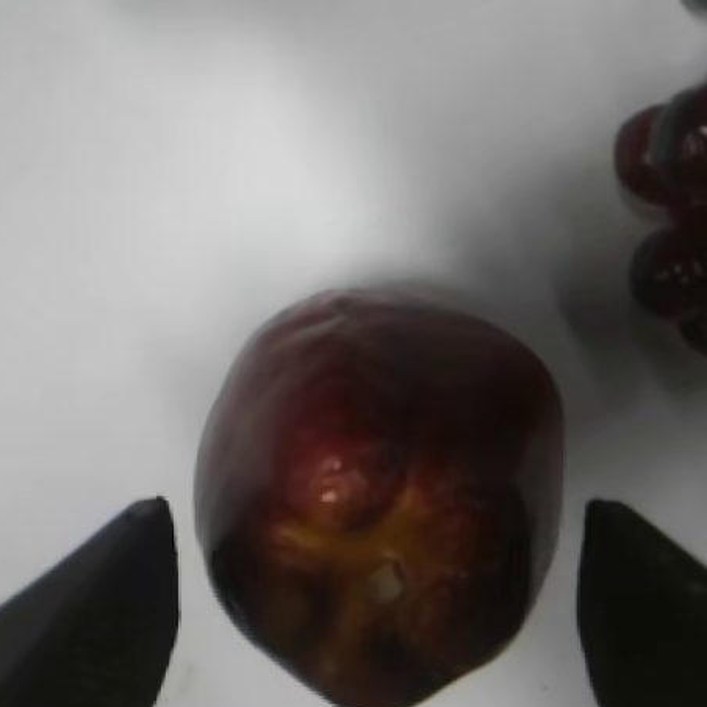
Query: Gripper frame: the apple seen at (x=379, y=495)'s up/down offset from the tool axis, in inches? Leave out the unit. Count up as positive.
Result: 0.5
